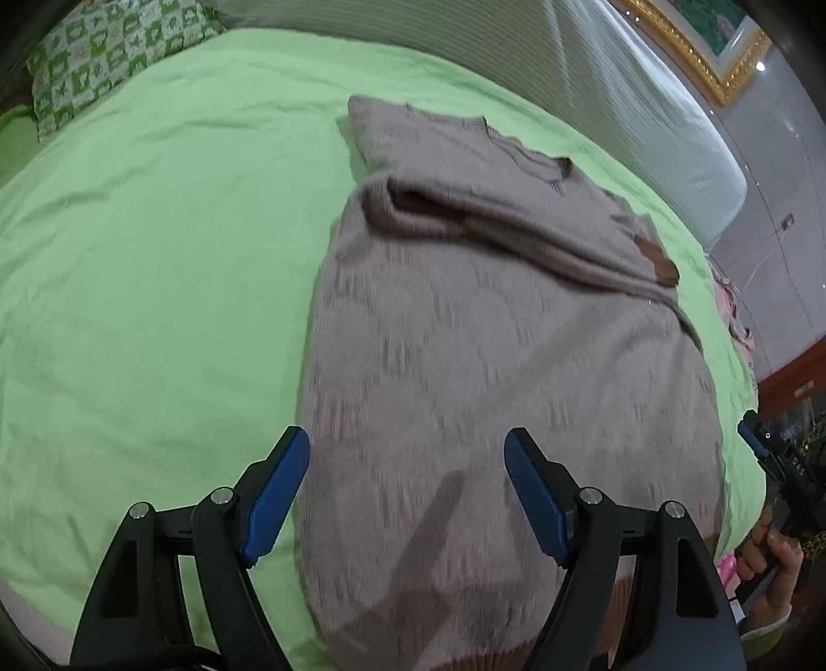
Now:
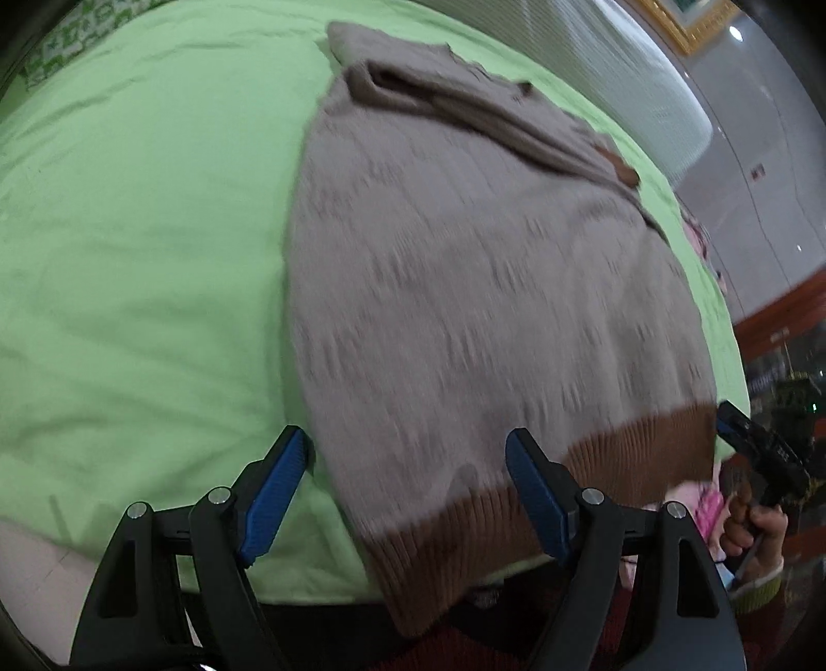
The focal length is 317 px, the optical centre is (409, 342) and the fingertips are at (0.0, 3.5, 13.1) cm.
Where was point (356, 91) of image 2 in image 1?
[374, 220]
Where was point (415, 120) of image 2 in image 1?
[442, 250]
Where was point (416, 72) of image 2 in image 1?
[445, 188]
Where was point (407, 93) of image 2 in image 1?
[434, 214]
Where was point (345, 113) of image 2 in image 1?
[361, 256]
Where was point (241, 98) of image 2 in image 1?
[246, 226]
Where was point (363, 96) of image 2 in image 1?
[382, 225]
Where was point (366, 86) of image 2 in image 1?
[385, 214]
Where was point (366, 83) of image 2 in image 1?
[385, 210]
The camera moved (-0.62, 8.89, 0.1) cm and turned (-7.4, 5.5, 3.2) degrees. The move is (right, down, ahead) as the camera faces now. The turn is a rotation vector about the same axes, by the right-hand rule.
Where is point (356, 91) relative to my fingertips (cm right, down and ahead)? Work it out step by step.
Match in image 1: (374, 220)
Lens distortion: too large to triangulate
Estimated depth ≈ 18.9 cm
Right of the camera ≈ -4.1 cm
Down from the camera ≈ -19.7 cm
From the fingertips = (right, down, depth) − fingertips = (-4.1, -19.7, 18.9) − (0.0, 3.5, 13.1) = (-4.1, -23.2, 5.8) cm
Would closing now pinch that exact spot? no
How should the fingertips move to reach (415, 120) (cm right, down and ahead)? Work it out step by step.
Match in image 1: (442, 250)
Lens distortion: too large to triangulate
Estimated depth ≈ 21.7 cm
Right of the camera ≈ 0.5 cm
Down from the camera ≈ -18.5 cm
From the fingertips = (right, down, depth) − fingertips = (0.5, -18.5, 21.7) − (0.0, 3.5, 13.1) = (0.5, -22.0, 8.6) cm
Would closing now pinch that exact spot? no
